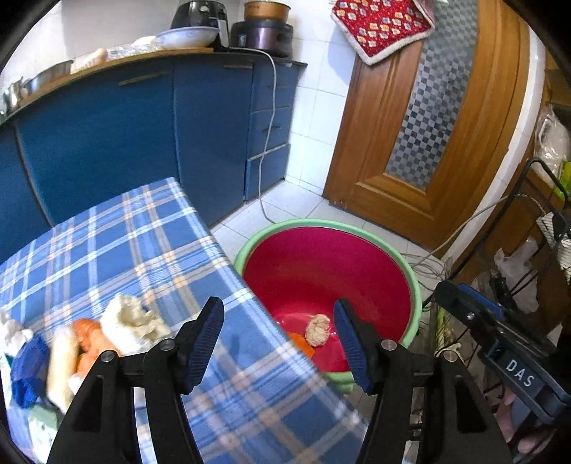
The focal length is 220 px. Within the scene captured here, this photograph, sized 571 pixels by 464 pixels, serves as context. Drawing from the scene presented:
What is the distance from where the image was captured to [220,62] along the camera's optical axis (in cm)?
53.6

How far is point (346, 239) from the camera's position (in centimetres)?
35.1

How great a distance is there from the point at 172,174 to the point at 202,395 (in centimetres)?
70.3

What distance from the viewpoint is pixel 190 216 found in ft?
0.917

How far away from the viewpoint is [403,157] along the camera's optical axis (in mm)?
911

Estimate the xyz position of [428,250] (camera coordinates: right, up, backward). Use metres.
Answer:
(0.891, -0.036, -1.115)

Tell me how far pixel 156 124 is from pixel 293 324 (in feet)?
2.134

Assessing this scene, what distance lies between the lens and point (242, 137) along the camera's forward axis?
34.25 inches

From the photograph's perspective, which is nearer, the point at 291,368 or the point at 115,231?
the point at 291,368

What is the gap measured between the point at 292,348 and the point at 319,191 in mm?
1278

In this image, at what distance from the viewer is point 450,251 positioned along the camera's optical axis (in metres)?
1.030

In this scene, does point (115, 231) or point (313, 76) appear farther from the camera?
point (313, 76)

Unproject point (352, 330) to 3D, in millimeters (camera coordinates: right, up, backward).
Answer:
(31, -37, -87)

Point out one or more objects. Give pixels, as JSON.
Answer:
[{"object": "orange scrap", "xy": [302, 344]}, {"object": "beige crumpled paper ball", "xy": [318, 330]}]

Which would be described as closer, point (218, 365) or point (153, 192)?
point (218, 365)

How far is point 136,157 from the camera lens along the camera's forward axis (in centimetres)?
50.3

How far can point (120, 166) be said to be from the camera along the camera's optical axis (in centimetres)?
46.6

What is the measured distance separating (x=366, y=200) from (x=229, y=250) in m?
0.775
